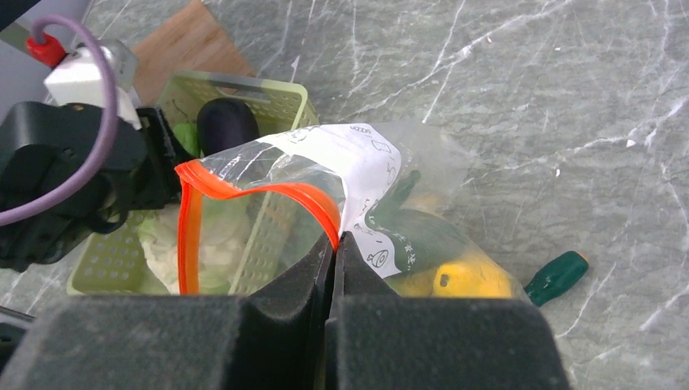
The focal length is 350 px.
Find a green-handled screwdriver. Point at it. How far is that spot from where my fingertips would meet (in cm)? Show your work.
Where the fingertips would meet: at (337, 237), depth: about 14.9 cm
Green-handled screwdriver: at (563, 271), depth: about 31.4 cm
Ahead = object depth - fingertip depth = 31.4 - 14.9 = 16.5 cm
Right of the fingertips: about 19.7 cm
Down from the fingertips: about 5.2 cm
Straight-line distance = sqrt(ahead^2 + right^2 + down^2) = sqrt(16.5^2 + 19.7^2 + 5.2^2) = 26.2 cm
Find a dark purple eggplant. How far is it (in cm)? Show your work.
Location: (226, 121)
Edges: (198, 131), (252, 114)
Apparent size = sqrt((252 - 198)^2 + (131 - 114)^2) = 57 px
Actual size: about 6.7 cm
Depth = focal length * actual size / apparent size = 350 * 6.7 / 57 = 41.1 cm
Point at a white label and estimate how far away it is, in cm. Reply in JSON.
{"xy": [348, 148], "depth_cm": 15.6}
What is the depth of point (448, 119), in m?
0.414
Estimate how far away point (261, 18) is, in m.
0.556
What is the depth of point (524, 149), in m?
0.379
